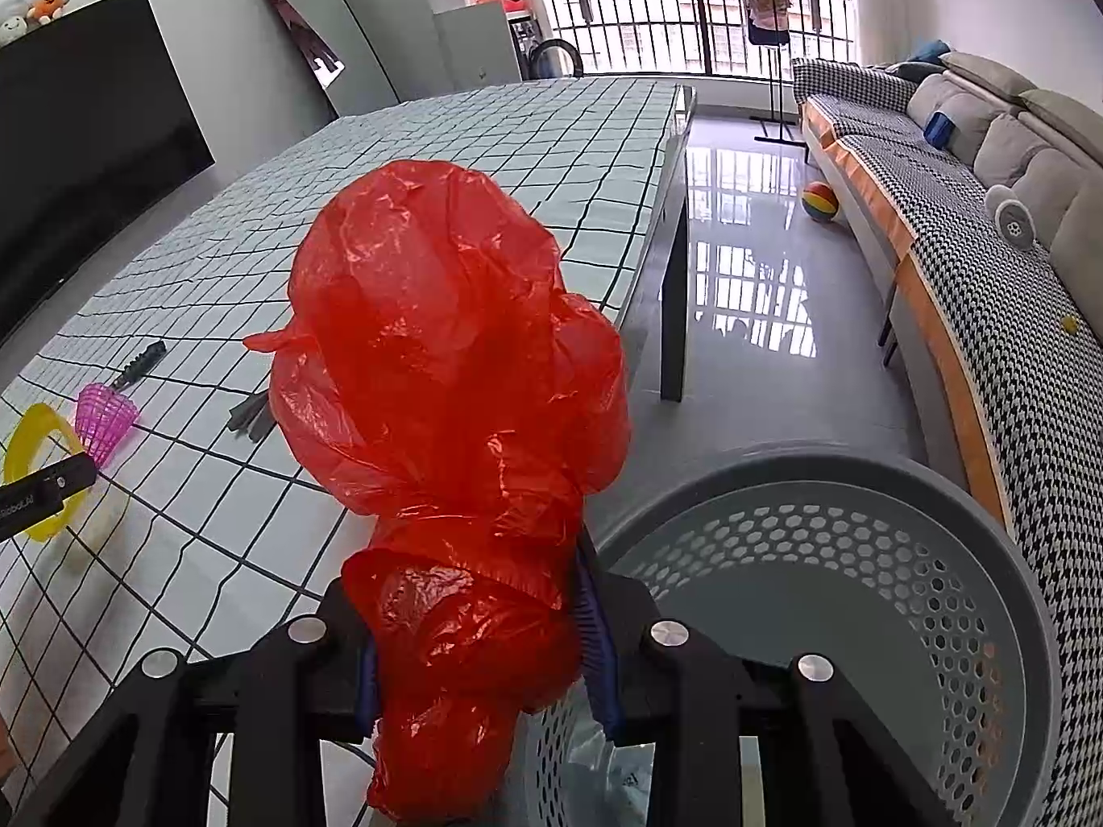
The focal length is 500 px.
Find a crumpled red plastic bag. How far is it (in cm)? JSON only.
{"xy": [445, 375], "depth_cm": 9.7}
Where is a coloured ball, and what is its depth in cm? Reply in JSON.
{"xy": [821, 202], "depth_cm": 154.0}
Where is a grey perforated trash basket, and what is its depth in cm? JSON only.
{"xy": [888, 560], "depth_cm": 19.7}
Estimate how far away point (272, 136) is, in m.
1.659
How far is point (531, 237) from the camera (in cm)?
11.1
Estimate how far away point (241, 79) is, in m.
1.435
